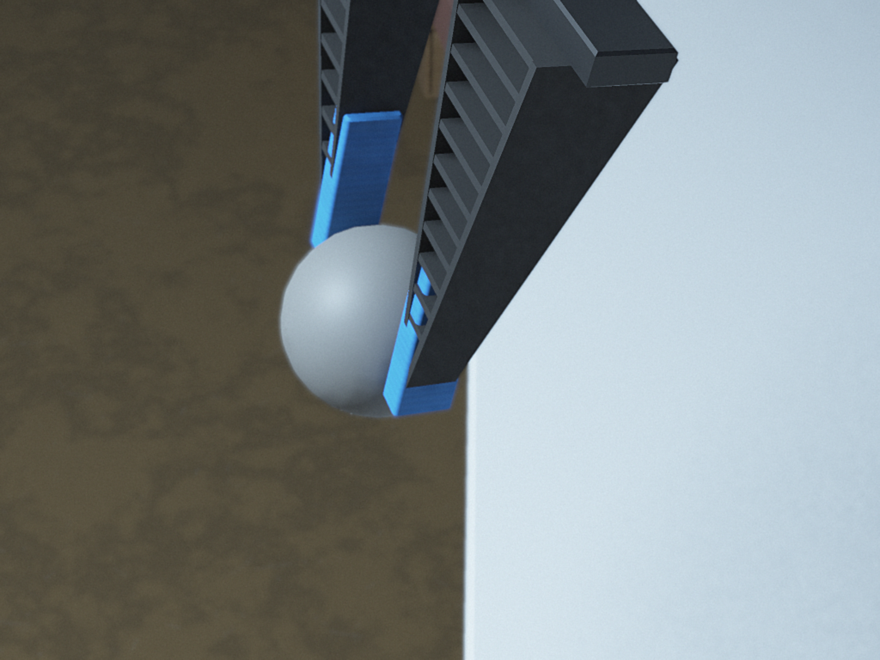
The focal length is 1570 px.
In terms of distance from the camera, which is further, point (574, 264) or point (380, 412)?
point (574, 264)

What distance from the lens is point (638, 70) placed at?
0.728ft

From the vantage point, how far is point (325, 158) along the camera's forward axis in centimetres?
32.8

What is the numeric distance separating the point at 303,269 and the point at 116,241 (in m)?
1.449

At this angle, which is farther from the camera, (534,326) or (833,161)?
(833,161)

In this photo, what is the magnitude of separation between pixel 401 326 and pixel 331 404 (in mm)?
33

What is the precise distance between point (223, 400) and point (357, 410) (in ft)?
4.073

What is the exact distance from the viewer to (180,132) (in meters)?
1.886

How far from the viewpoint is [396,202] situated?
1.791 m

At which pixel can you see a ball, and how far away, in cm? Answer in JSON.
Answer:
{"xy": [349, 315], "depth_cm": 30.6}

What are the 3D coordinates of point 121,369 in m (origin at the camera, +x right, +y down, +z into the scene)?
(-0.318, 0.040, 1.572)

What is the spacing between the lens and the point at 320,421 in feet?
4.998

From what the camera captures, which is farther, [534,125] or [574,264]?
[574,264]

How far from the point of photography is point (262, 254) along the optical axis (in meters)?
1.715

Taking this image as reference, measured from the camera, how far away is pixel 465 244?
260 millimetres

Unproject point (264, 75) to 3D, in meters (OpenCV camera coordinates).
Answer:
(-0.222, -0.321, 1.986)

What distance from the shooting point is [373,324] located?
30.6 cm
